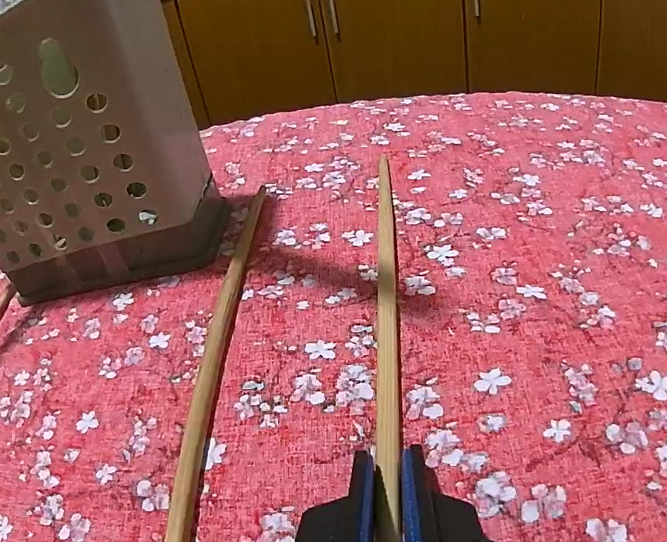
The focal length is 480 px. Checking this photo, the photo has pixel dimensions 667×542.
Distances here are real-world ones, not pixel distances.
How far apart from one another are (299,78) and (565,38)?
2.569 ft

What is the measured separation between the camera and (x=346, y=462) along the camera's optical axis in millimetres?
129

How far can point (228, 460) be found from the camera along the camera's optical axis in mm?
137

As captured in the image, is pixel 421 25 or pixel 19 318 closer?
pixel 19 318

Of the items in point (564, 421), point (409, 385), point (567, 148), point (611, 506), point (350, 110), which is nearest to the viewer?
point (611, 506)

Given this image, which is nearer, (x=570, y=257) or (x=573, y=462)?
(x=573, y=462)

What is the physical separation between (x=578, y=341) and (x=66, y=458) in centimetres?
19.1

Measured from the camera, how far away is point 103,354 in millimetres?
186

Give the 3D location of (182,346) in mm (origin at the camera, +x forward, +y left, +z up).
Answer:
(180, 60, -28)

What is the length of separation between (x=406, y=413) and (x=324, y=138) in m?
0.205

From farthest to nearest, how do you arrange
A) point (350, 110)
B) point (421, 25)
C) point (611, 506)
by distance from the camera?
1. point (421, 25)
2. point (350, 110)
3. point (611, 506)

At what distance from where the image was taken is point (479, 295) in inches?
6.72

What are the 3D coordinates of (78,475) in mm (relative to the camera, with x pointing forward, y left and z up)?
(141, 94, -68)

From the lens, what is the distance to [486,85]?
1.294m

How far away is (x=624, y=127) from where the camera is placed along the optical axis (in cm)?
26.8

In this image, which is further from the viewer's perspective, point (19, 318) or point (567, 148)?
point (567, 148)

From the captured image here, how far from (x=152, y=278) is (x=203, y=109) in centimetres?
126.4

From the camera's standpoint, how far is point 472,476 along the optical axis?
4.64 inches

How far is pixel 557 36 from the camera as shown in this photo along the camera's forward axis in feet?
3.830

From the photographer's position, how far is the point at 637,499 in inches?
3.93

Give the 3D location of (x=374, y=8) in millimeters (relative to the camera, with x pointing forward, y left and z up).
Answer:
(1159, -90, 723)

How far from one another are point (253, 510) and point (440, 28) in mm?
1342

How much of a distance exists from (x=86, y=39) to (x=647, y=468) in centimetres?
23.4
